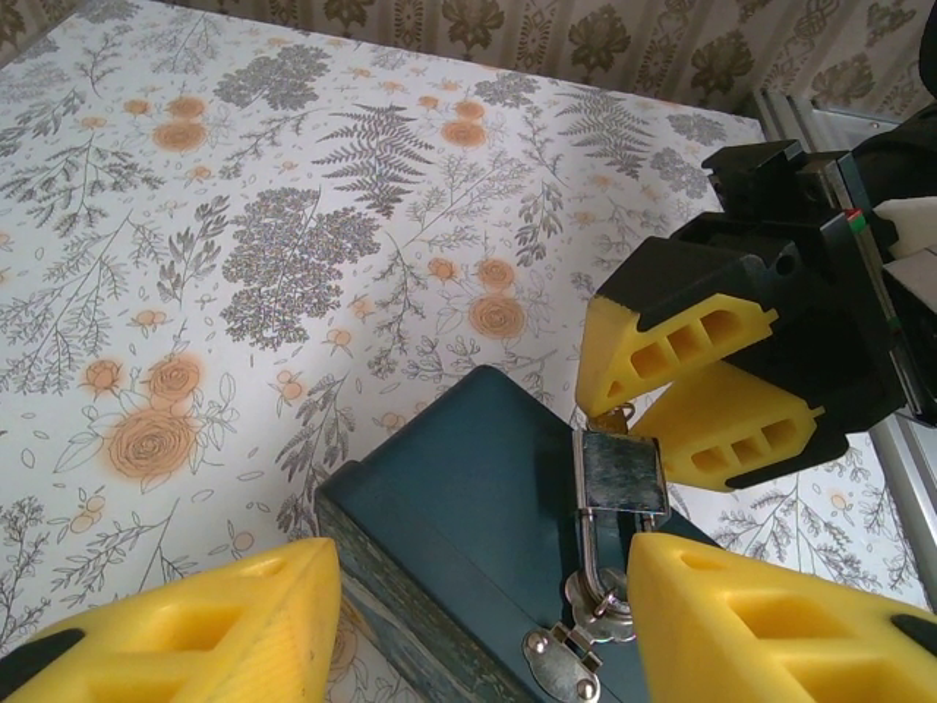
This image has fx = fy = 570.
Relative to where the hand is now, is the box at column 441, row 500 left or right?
left
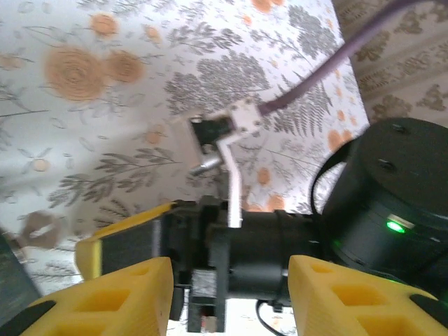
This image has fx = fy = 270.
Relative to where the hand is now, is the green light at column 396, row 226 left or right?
right
